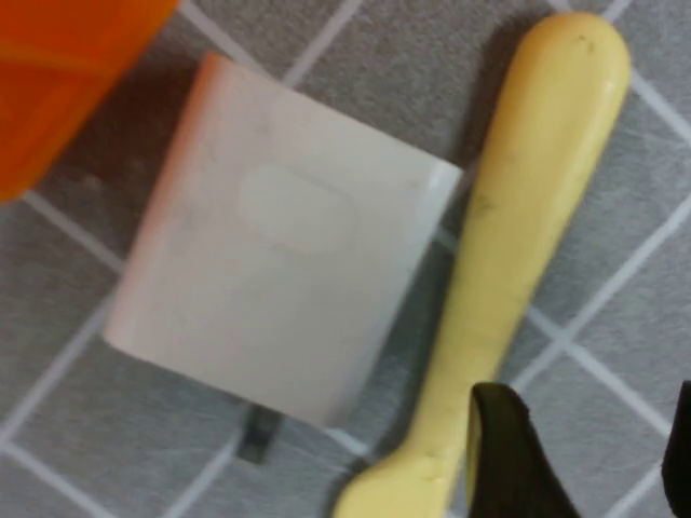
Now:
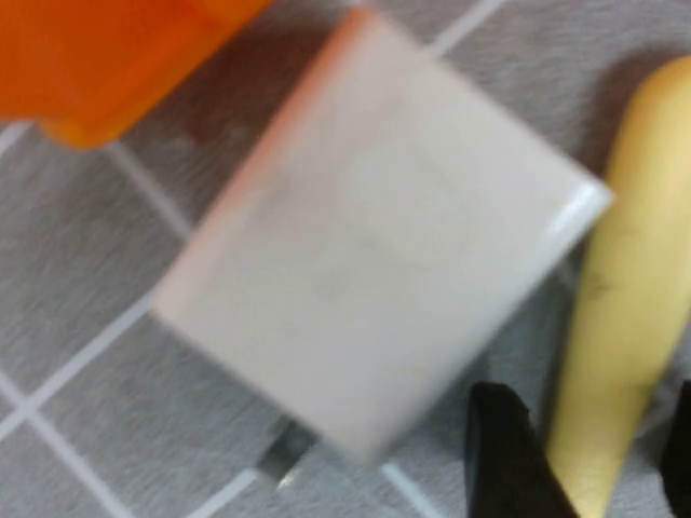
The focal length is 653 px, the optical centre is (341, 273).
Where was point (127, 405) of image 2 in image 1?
[92, 423]
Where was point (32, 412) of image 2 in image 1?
[4, 443]
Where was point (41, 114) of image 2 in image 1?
out of view
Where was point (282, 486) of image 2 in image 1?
[246, 464]
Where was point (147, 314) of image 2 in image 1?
[91, 339]
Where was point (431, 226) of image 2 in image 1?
[318, 226]
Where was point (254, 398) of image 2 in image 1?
[205, 394]
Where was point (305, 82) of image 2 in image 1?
[183, 120]
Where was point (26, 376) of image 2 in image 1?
out of view
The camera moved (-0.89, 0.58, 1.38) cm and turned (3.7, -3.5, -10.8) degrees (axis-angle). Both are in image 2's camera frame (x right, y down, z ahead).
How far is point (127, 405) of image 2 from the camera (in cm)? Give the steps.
In image 1: (92, 423)
Lens distortion: small
Without the rotation = (92, 423) rotated by (-3.7, 3.5, 10.8) degrees = (106, 418)
Disparity in x = 106 − 127 = -21 px
Pixels from centre = 106 − 341 = -235 px
Depth = (focal length × move right − pixels from centre × move ahead) ÷ disparity = (653 × (-0.89) − (-235) × 1.38) ÷ (-21) = (-581.17 − (-324.3)) ÷ (-21) = -256.87 ÷ (-21) = 12.2 cm
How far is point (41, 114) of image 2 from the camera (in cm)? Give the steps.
In image 1: out of view, so can't triangulate
Depth by eye ≈ 9.6 cm
